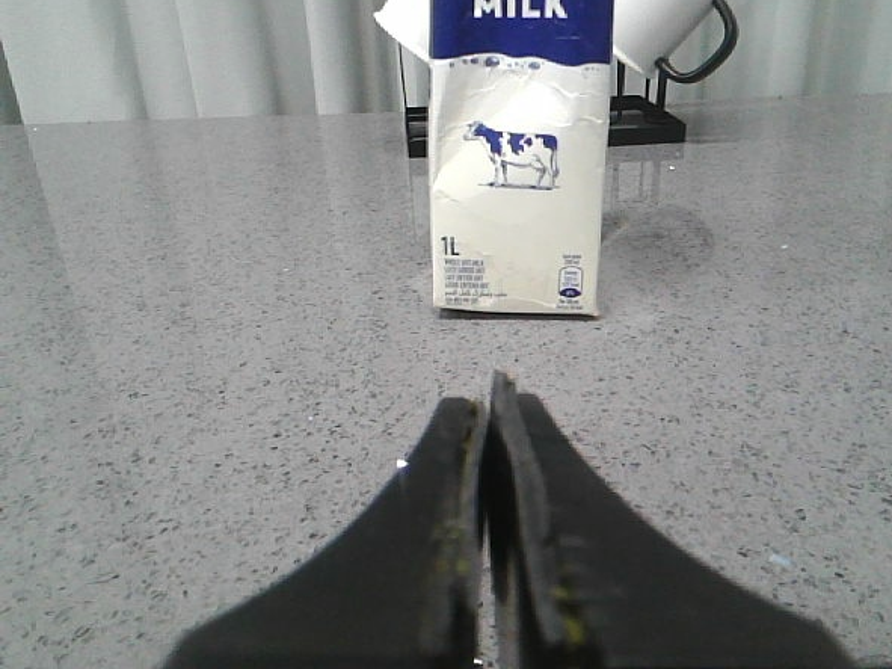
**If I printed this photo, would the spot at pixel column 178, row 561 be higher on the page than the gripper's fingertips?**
no

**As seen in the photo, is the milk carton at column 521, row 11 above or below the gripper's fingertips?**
above

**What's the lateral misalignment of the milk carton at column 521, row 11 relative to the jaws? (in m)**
0.017 m right

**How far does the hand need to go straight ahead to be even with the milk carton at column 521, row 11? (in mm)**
200 mm

